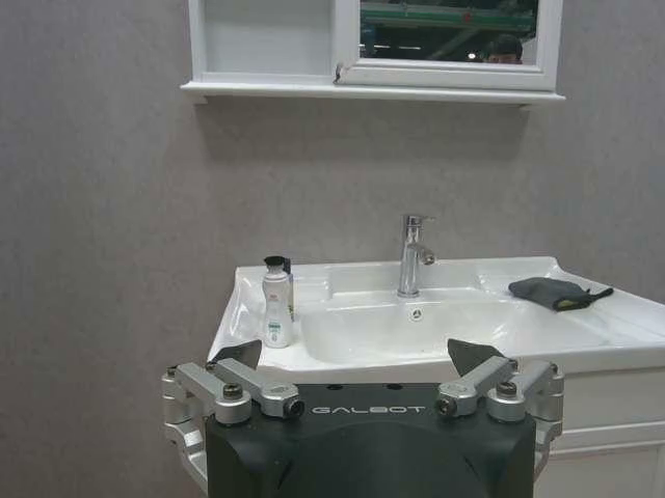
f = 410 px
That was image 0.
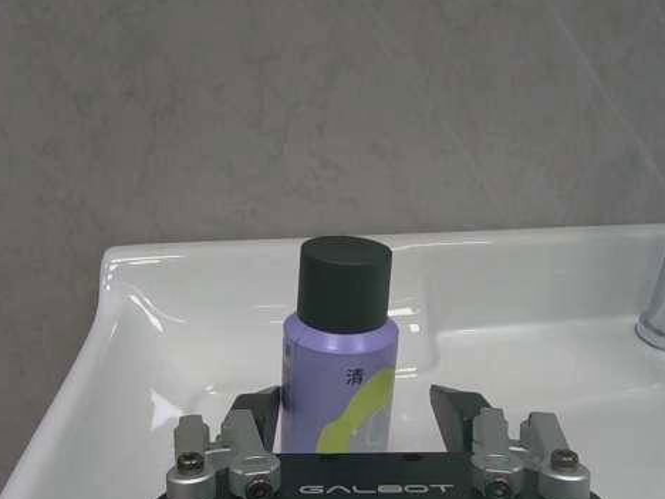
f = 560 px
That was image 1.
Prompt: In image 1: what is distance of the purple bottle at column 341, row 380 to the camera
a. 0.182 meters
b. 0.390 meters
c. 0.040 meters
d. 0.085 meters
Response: a

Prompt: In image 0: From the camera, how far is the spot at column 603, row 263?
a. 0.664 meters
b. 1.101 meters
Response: b

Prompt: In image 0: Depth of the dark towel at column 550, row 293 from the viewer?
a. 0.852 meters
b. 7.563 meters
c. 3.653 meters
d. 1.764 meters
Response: a

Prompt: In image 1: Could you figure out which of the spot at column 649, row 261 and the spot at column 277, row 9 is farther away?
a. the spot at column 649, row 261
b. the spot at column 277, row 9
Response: a

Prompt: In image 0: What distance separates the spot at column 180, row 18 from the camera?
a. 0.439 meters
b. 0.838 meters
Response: b

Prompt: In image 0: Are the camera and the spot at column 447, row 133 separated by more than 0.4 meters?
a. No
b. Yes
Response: b

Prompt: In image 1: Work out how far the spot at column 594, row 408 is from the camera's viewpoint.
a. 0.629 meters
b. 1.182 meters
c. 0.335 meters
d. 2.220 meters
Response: c

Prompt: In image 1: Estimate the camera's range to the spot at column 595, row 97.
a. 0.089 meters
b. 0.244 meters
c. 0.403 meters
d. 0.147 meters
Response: c

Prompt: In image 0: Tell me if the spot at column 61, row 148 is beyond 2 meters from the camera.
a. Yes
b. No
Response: b

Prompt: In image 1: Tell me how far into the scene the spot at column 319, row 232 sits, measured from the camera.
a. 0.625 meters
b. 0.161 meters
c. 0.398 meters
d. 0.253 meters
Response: c

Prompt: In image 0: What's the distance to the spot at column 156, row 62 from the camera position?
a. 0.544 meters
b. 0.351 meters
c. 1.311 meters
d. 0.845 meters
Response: d

